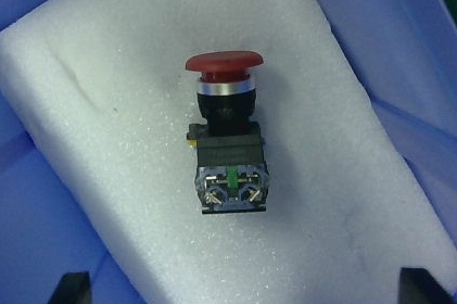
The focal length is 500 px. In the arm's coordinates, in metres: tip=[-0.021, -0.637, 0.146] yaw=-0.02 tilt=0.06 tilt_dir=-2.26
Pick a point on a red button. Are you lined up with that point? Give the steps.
Red button: at (221, 66)
Spot straight below the gripper: (233, 192)
Error right in the picture ≈ -0.005 m
Error up in the picture ≈ 0.063 m
Picture right, in the arm's axes = (cos(yaw), sin(yaw)) = (cos(-0.02), sin(-0.02)) = (1.000, -0.020)
Picture up, in the arm's axes = (-sin(yaw), cos(yaw)) = (0.020, 1.000)
Move = error right * picture right + error up * picture up = -0.005 * (1.000, -0.020) + 0.063 * (0.020, 1.000) = (-0.004, 0.063) m
Goal = tip + move = (-0.021, -0.637) + (-0.004, 0.063) = (-0.025, -0.574) m
Distance to move = sqrt((-0.004)^2 + 0.063^2) = 0.063 m
Lined up (within 0.02 m)? 0.063 >= 0.02, so no
